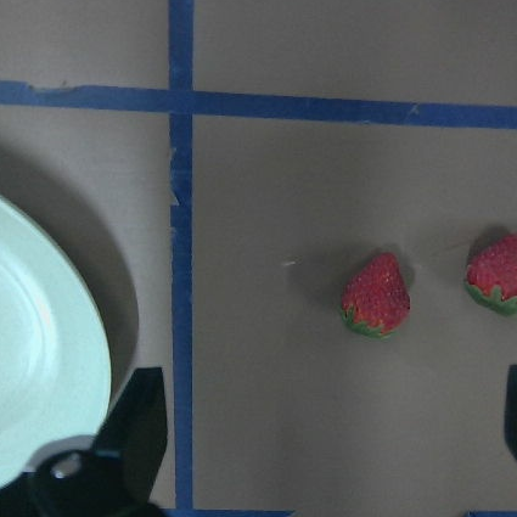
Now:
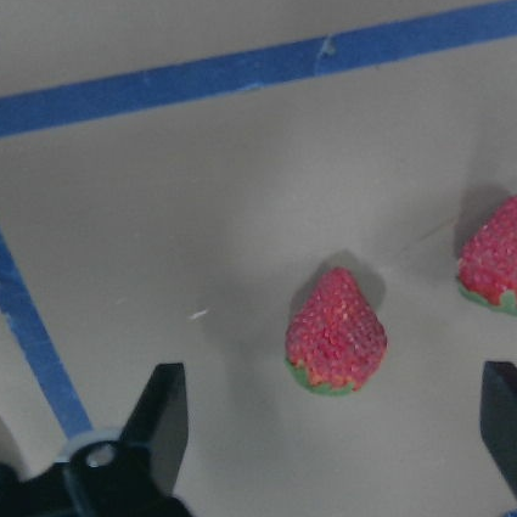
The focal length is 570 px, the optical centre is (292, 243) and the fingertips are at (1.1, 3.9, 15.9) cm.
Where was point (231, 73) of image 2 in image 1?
[356, 111]
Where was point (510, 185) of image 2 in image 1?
[511, 227]
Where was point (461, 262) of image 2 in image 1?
[470, 266]
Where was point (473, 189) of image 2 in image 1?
[487, 224]
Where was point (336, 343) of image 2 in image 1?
[378, 294]
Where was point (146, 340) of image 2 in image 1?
[250, 272]
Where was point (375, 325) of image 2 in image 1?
[404, 293]
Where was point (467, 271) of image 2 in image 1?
[472, 272]
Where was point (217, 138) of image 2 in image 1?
[336, 147]
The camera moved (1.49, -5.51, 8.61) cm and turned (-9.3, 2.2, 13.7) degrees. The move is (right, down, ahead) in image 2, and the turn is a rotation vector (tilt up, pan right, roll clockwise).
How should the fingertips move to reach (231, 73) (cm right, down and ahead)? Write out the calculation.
Match in image 1: (356, 111)
Lens distortion: small
With the camera's turn undone = (356, 111) rotated by (9.3, -2.2, -13.7) degrees = (291, 0)
Parallax in y = 0 - 73 = -73 px
Pixels from centre = 0 - 243 = -243 px
Depth = (focal length · move down - pixels from centre · move ahead) / parallax = (570 · (-5.51) - (-243) · 8.61) / (-73) = (-3140.7 - (-2092.23)) / (-73) = -1048.47 / (-73) = 14.4 cm
Right of the camera = (x - centre x) · depth / focal length = (231 - 292) · 14.4 / 570 = -1.5 cm
Down from the camera = (y - centre y) · depth / focal length = (73 - 243) · 14.4 / 570 = -4.3 cm
From the fingertips = (right, down, depth) - fingertips = (-1.5, -4.3, 14.4) - (1.1, 3.9, 15.9) = (-2.6, -8.2, -1.5) cm
Between the fingers? no
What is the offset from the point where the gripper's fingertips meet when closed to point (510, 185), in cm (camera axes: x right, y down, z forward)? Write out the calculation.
Match in image 1: (511, 227)
Lens distortion: small
With the camera's turn undone = (511, 227) rotated by (9.3, -2.2, -13.7) degrees = (470, 85)
Parallax in y = 85 - 185 = -100 px
Pixels from centre = 85 - 243 = -158 px
Depth = (focal length · move down - pixels from centre · move ahead) / parallax = (570 · (-5.51) - (-158) · 8.61) / (-100) = (-3140.7 - (-1360.38)) / (-100) = -1780.32 / (-100) = 17.8 cm
Right of the camera = (x - centre x) · depth / focal length = (510 - 292) · 17.8 / 570 = 6.8 cm
Down from the camera = (y - centre y) · depth / focal length = (185 - 243) · 17.8 / 570 = -1.8 cm
From the fingertips = (right, down, depth) - fingertips = (6.8, -1.8, 17.8) - (1.1, 3.9, 15.9) = (5.7, -5.7, 1.9) cm
Between the fingers? no
